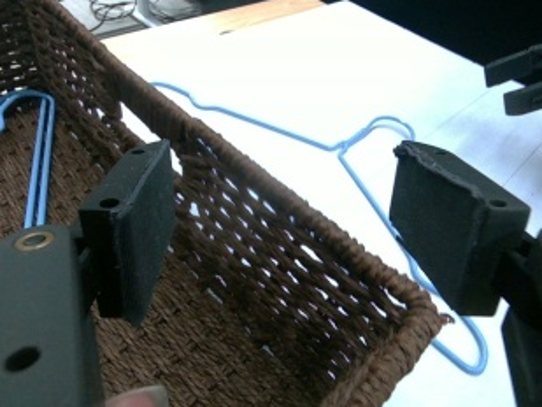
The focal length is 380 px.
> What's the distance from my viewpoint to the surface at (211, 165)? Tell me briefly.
In this image, the depth of the surface at (211, 165) is roughly 8.0 in.
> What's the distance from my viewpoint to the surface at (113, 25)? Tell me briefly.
In this image, the depth of the surface at (113, 25) is roughly 72.0 in.
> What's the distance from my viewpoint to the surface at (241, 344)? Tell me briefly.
In this image, the depth of the surface at (241, 344) is roughly 9.2 in.
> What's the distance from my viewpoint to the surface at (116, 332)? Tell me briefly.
In this image, the depth of the surface at (116, 332) is roughly 8.9 in.
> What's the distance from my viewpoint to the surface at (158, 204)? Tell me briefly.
In this image, the depth of the surface at (158, 204) is roughly 3.9 in.
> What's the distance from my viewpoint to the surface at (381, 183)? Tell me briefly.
In this image, the depth of the surface at (381, 183) is roughly 14.3 in.
